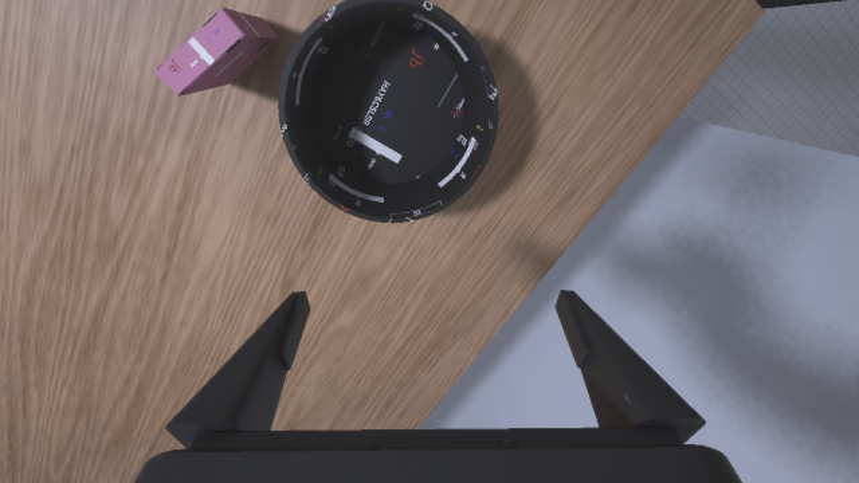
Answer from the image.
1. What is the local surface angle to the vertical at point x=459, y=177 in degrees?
4
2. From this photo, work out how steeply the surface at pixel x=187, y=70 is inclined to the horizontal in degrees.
0
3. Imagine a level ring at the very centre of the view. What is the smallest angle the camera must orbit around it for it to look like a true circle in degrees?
30
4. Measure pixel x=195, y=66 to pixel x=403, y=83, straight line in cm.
13.4
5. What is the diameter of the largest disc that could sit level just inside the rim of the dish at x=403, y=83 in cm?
13.0
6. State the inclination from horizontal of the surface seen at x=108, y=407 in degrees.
0
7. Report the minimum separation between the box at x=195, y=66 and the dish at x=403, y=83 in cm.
1.9
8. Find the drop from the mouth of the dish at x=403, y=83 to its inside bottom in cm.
5.8
